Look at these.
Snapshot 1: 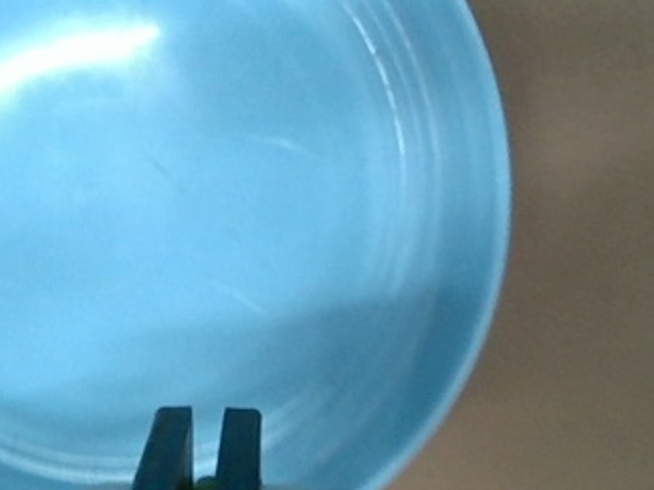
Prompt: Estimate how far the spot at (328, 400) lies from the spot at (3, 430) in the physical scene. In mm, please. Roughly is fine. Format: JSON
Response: {"value_mm": 90}

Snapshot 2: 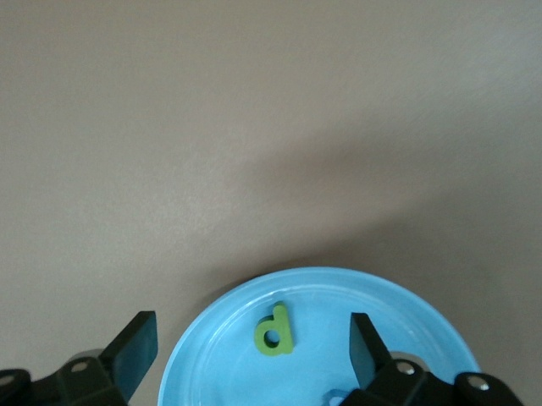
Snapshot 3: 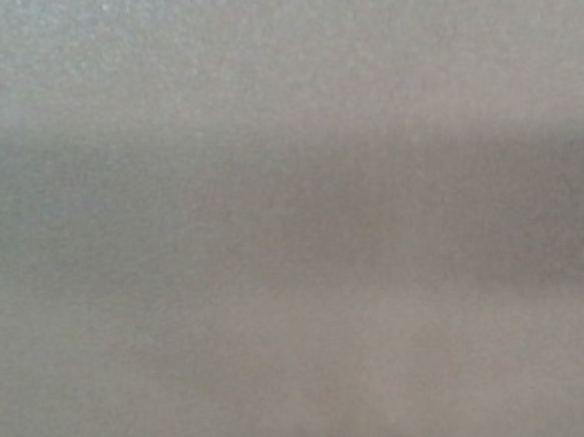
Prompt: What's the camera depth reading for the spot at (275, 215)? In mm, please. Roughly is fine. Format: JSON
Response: {"value_mm": 146}

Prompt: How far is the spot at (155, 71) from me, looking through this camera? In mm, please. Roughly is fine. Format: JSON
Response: {"value_mm": 144}

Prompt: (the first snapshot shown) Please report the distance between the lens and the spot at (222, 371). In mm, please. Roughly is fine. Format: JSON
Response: {"value_mm": 211}

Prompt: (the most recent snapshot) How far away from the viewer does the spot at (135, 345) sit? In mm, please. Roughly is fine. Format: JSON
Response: {"value_mm": 155}

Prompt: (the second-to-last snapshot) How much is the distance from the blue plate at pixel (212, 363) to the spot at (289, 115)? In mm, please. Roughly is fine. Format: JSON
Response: {"value_mm": 171}

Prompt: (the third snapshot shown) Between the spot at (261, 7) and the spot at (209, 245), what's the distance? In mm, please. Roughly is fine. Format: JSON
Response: {"value_mm": 44}

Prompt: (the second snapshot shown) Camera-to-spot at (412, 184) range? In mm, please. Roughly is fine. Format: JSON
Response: {"value_mm": 210}

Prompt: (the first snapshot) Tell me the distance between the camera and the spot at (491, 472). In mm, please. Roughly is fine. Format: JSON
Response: {"value_mm": 227}

